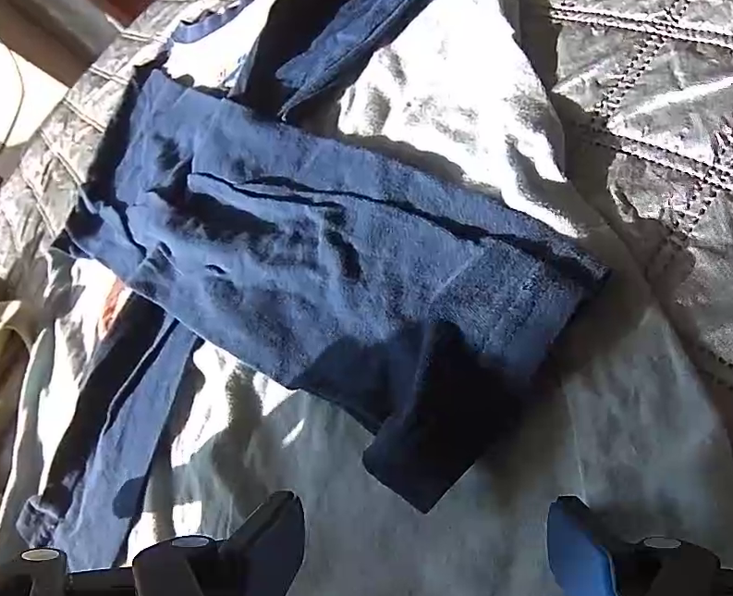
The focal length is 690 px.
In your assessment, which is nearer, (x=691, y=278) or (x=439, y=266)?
(x=691, y=278)

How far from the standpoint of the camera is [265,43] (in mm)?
358

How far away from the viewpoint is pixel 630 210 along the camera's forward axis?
0.187 meters

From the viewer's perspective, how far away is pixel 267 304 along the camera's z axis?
26.9 centimetres

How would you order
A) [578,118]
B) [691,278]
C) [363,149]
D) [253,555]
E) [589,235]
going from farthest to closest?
[363,149] > [578,118] > [589,235] > [691,278] > [253,555]

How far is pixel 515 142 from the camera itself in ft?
0.725

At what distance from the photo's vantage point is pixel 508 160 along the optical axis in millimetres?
216

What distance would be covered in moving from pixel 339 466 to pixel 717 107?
6.42 inches

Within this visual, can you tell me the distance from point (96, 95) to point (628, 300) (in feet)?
2.081

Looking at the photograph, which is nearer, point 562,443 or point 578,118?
point 562,443

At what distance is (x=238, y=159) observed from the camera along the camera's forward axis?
334 mm

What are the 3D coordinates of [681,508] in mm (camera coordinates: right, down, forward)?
(71, 47, 139)

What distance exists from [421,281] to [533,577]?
0.102 meters

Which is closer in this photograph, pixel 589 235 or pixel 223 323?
pixel 589 235

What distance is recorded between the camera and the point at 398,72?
0.298 meters

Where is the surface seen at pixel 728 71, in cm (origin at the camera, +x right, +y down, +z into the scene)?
(11.0, -7.2, 18.4)

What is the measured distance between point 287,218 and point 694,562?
0.760ft

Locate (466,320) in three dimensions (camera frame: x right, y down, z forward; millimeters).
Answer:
(28, 6, 192)

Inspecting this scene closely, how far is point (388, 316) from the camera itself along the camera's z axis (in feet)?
0.741

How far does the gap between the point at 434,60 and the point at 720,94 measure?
0.132m

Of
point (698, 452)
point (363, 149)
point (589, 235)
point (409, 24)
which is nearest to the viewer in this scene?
point (698, 452)

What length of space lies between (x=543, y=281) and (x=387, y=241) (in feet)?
0.237

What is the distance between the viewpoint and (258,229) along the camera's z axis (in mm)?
297
